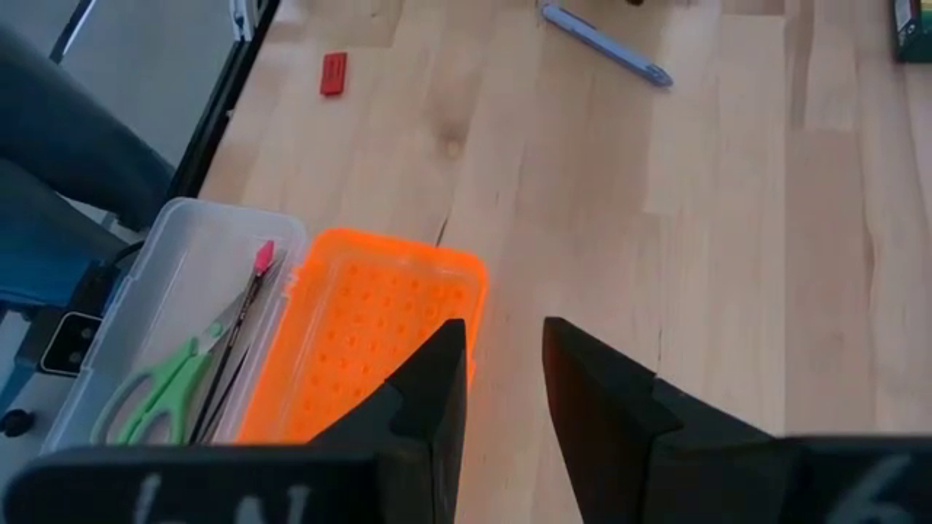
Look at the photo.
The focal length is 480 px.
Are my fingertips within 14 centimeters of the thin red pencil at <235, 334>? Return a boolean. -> false
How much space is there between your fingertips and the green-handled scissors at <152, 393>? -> roughly 0.348 meters
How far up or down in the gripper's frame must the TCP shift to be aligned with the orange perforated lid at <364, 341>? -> The gripper should go 0.118 meters down.
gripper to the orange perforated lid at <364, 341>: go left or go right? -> Left, I think.
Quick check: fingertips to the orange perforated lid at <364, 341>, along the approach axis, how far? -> Roughly 0.206 meters.
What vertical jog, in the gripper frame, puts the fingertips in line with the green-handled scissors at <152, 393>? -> It's 0.157 meters down in the gripper's frame.
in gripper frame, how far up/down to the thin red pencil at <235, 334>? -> Move 0.122 meters down.
